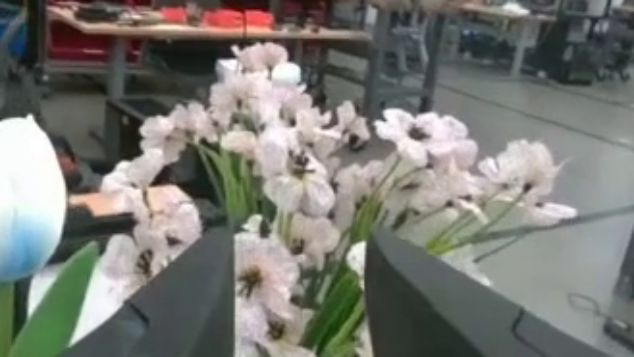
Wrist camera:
Input: For reaching the flower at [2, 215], does the broad leaf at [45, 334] go up or down in the picture?
Output: Up
Input: Which sideways direction, as seen in the image, moves the gripper toward the broad leaf?
Output: Left
Input: Must the flower go left or right to be in the horizontal centre of the picture?
Output: Right
